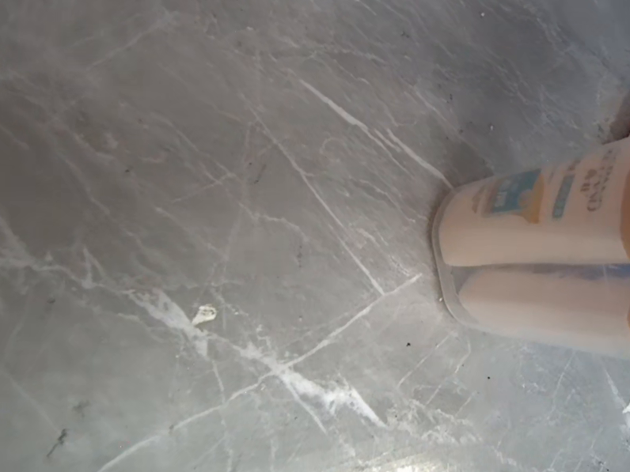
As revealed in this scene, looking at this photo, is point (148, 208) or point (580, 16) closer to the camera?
point (148, 208)

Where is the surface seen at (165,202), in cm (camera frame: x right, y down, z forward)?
(-4.8, -1.0, 20.0)

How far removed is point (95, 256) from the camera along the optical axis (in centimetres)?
19.2

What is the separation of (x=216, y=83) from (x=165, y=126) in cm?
2.3

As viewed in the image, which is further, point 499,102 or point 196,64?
point 499,102

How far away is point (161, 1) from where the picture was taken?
8.03 inches

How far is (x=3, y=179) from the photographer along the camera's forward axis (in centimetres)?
18.6

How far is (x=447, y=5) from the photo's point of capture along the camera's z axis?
0.811 feet

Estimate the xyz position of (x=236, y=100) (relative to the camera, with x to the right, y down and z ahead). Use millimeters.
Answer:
(-26, -46, 210)

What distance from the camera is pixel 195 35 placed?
20.7 centimetres

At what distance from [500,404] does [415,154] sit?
0.121m

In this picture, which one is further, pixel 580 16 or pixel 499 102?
pixel 580 16

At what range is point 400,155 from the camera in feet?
0.767

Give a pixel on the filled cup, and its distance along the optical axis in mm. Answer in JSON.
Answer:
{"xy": [570, 240], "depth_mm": 160}

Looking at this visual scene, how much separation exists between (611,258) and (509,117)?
126mm

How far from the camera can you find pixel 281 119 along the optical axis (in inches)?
8.50

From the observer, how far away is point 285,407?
21.0 centimetres

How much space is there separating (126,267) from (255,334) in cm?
4.7
